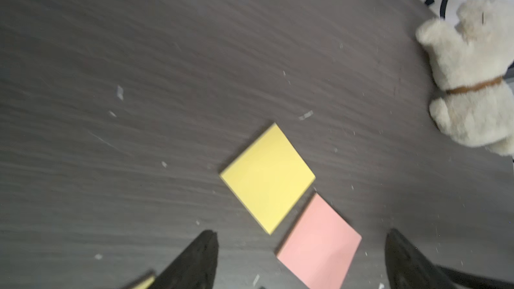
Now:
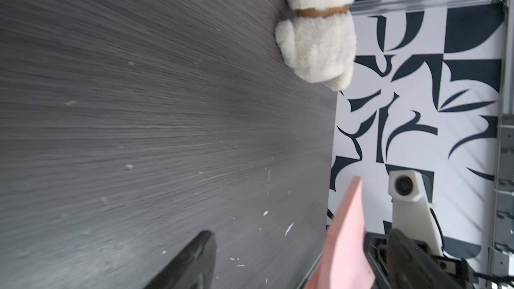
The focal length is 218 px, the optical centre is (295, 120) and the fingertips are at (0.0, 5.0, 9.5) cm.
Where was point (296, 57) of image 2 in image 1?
[452, 125]
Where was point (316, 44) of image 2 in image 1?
[470, 113]
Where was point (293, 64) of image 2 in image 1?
[449, 131]
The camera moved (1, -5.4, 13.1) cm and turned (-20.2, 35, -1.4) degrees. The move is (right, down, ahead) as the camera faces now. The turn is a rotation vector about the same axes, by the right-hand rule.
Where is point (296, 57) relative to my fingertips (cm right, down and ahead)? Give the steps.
Match in image 1: (452, 125)
Lens distortion: small
Corrected for the turn = (452, 125) rotated by (20.2, -35, 1.4) degrees = (301, 52)
Disparity in x = 301 − 296 = 5 px, too small to triangulate
Depth by eye ≈ 32.2 cm
Right of the camera ≈ 0.2 cm
Down from the camera ≈ -8.6 cm
Offset = (right, down, depth) − fingertips = (0.2, -8.6, 32.2) − (0.0, 5.0, 9.5) = (0.2, -13.6, 22.7) cm
Between the fingers? no
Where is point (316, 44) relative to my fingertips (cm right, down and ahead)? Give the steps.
Match in image 1: (470, 113)
Lens distortion: small
Corrected for the turn = (470, 113) rotated by (20.2, -35, 1.4) degrees = (314, 43)
Disparity in x = 314 − 316 = -2 px, too small to triangulate
Depth by eye ≈ 31.1 cm
Right of the camera ≈ 2.9 cm
Down from the camera ≈ -10.1 cm
Offset = (right, down, depth) − fingertips = (2.9, -10.1, 31.1) − (0.0, 5.0, 9.5) = (2.9, -15.1, 21.6) cm
Between the fingers? no
